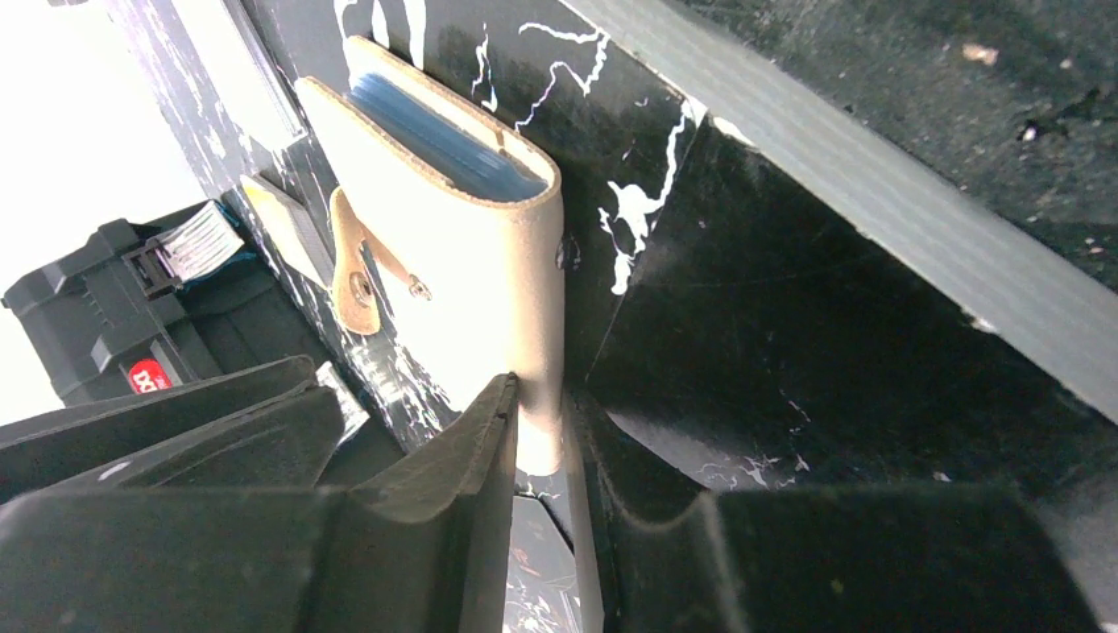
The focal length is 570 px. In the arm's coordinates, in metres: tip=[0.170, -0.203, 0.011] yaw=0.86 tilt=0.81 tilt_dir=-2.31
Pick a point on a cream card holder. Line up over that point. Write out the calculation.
Cream card holder: pixel (448, 201)
Going straight down, the gripper lands at: (540, 389)
Gap right in the picture ≈ -0.012 m
Gap up in the picture ≈ 0.060 m
Picture right, in the arm's axes = (cos(yaw), sin(yaw)) = (cos(0.86), sin(0.86)) = (0.652, 0.758)
Picture up, in the arm's axes = (-sin(yaw), cos(yaw)) = (-0.758, 0.652)
Move = gap right × picture right + gap up × picture up = -0.012 × (0.652, 0.758) + 0.060 × (-0.758, 0.652) = (-0.053, 0.030) m
New position = tip + move = (0.170, -0.203) + (-0.053, 0.030) = (0.117, -0.173) m
Length of the move = √((-0.053)² + 0.030²) = 0.061 m
Lined up to begin with (within 0.02 m)? 0.061 ≥ 0.02, so no
